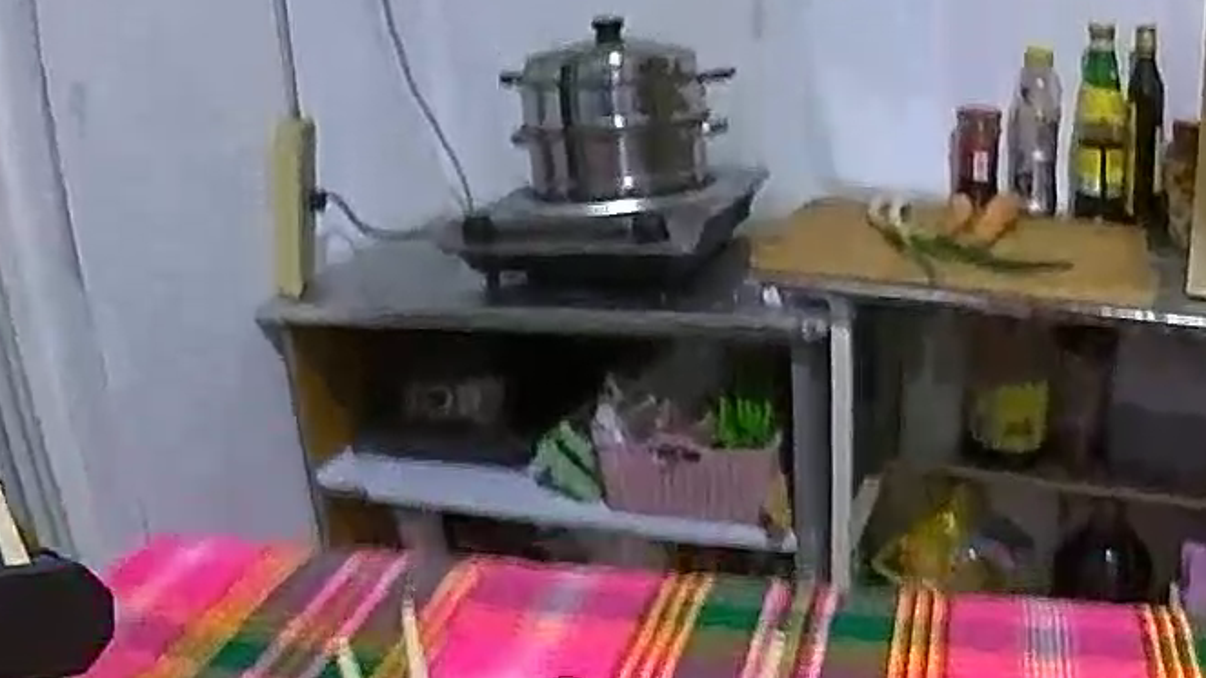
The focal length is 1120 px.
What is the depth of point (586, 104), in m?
1.31
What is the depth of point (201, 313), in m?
1.35
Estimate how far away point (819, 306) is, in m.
1.16
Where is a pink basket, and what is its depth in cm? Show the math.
Pixel: (653, 478)
Edges: (600, 471), (781, 488)
Apparent size = sqrt((781 - 600)^2 + (488 - 471)^2) = 182 px
Physical size: about 22.0 cm
Distance = focal length * physical size / apparent size = 1120 * 22.0 / 182 = 135.4 cm
